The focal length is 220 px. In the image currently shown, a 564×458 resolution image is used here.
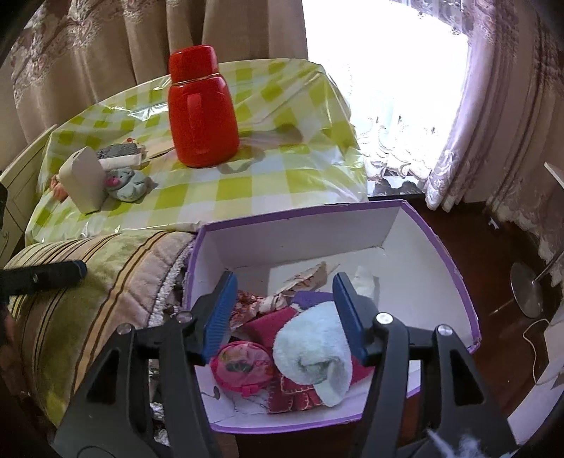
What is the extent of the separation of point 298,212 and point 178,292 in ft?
0.59

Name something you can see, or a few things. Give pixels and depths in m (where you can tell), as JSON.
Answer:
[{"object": "red flask", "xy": [201, 116], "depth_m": 0.310}, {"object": "rolled pale blue towel", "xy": [314, 349], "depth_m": 0.193}, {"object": "checked tablecloth", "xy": [264, 183], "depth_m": 0.342}, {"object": "white box", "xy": [83, 176]}, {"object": "round pink pouch", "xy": [243, 365], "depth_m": 0.209}, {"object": "purple box", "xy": [438, 246], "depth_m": 0.240}]

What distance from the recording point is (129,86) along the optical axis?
1.806ft

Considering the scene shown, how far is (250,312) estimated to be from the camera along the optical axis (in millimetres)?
275

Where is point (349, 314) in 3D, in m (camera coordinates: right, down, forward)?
(0.029, 0.041, 0.088)

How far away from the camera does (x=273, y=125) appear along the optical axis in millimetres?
483

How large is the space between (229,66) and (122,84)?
1.440 ft

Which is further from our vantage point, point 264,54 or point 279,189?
point 264,54

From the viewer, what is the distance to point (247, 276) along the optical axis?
341 mm

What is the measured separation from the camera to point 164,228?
286mm

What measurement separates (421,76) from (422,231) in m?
0.98

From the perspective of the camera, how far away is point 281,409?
19.6 cm

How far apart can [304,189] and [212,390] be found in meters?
0.30

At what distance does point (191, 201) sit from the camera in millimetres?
319

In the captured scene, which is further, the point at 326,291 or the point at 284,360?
the point at 326,291

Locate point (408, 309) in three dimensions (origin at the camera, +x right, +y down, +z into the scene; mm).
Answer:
(198, 140, 288)

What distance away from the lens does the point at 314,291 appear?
32.2cm

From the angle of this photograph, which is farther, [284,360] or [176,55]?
[176,55]
